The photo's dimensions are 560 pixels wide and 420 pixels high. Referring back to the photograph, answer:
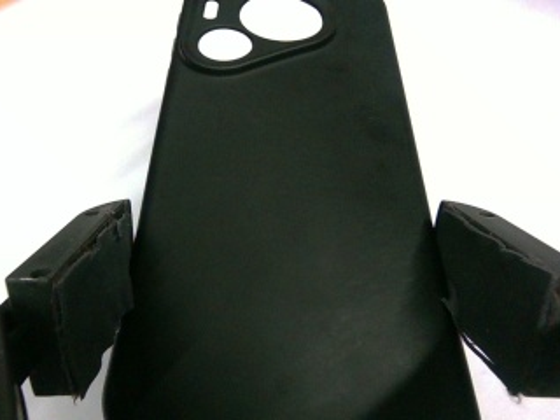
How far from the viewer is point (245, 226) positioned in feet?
0.335

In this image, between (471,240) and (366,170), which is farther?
(366,170)

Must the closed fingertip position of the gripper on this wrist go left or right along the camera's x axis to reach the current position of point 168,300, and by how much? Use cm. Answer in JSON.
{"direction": "left", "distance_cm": 2.7}

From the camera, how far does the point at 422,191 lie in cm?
11.1

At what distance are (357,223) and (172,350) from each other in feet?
0.185

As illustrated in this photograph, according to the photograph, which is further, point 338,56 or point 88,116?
point 88,116

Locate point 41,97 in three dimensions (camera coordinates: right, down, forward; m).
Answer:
(-0.139, -0.066, 0.209)

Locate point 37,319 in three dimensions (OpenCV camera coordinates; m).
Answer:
(-0.042, 0.019, 0.061)

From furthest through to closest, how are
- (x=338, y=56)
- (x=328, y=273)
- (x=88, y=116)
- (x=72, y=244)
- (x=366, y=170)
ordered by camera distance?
(x=88, y=116)
(x=338, y=56)
(x=366, y=170)
(x=328, y=273)
(x=72, y=244)

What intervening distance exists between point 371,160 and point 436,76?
13.8 centimetres

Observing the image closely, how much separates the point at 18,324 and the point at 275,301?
53mm

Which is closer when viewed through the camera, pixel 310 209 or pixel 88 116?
pixel 310 209

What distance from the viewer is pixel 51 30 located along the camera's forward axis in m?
0.239

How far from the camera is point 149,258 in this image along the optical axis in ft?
0.318

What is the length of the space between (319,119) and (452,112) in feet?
0.372

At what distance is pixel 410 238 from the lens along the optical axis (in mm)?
101

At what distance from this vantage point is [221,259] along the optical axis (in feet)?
0.318

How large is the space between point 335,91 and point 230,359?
10.2cm

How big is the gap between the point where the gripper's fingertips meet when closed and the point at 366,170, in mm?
33

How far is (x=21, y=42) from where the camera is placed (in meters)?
0.233

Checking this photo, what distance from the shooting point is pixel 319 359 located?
0.085 meters

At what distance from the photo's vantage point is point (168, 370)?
0.083 meters

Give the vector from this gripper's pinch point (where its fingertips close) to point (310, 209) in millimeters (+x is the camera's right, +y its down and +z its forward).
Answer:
(9, -8, -8)

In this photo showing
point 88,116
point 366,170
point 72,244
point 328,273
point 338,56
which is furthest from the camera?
point 88,116

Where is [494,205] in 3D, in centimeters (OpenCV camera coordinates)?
(9.8, -0.2, 18.4)

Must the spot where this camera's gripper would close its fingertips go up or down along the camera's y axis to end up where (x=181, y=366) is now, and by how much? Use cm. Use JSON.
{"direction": "down", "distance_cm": 2.8}
